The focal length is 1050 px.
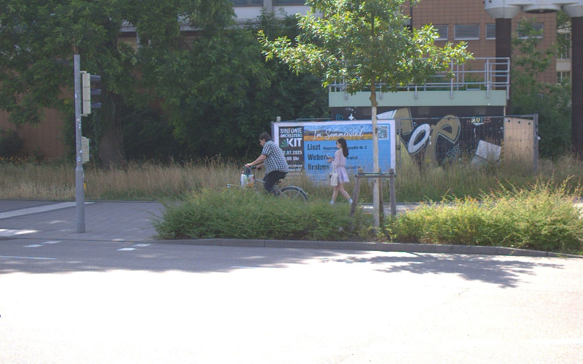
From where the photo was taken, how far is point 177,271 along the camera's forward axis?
14.2 m

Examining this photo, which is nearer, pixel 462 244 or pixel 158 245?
pixel 462 244

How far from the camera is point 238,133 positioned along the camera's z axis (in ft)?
119

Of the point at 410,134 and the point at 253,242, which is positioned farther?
the point at 410,134

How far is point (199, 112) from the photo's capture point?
3606 cm

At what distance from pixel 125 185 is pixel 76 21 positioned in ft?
15.0

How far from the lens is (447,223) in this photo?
1725cm

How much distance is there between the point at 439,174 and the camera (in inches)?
1021

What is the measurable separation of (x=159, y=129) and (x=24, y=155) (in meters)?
7.86

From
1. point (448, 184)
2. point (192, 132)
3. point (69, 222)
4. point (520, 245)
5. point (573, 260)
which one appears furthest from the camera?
point (192, 132)

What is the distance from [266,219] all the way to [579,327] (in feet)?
30.7

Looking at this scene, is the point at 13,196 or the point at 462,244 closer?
the point at 462,244

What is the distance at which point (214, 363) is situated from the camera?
309 inches

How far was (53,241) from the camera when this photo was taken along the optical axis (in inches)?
761

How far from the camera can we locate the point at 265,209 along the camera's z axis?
1871 centimetres

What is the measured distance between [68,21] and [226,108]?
9.31 metres

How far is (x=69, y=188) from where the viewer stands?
29.0 m

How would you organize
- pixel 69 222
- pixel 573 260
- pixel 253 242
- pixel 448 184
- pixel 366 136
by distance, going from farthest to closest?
1. pixel 366 136
2. pixel 448 184
3. pixel 69 222
4. pixel 253 242
5. pixel 573 260

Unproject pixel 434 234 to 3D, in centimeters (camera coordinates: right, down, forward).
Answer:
(235, 85, 1734)

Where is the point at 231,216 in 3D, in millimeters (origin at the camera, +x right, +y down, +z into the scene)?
(-1070, 607, 18709)

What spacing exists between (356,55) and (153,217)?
722 centimetres

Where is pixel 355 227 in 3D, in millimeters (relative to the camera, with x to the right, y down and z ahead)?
(1116, 778, 18240)

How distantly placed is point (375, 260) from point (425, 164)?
1105 cm
